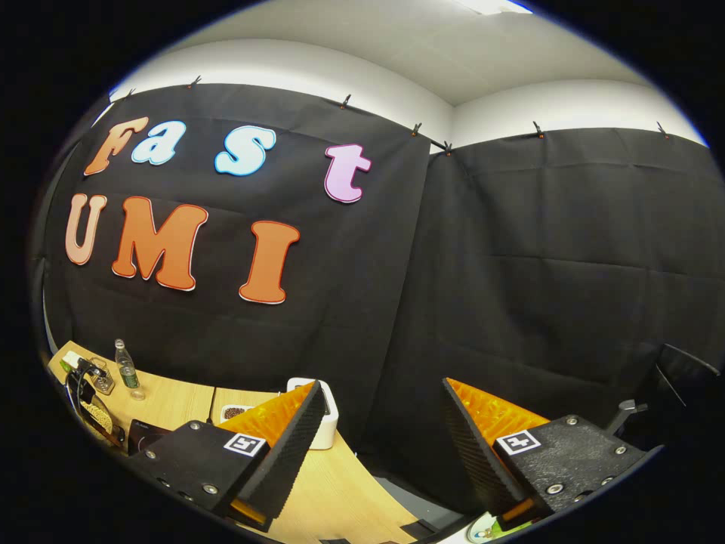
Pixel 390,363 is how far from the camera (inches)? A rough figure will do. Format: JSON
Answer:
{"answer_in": 41}
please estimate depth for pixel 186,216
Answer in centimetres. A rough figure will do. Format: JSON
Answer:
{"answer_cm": 65}
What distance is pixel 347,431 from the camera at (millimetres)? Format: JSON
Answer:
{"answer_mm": 1021}
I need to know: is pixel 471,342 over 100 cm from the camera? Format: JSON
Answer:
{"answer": false}
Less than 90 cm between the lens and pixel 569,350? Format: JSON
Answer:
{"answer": true}
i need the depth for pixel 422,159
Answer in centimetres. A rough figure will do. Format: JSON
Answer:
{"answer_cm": 113}
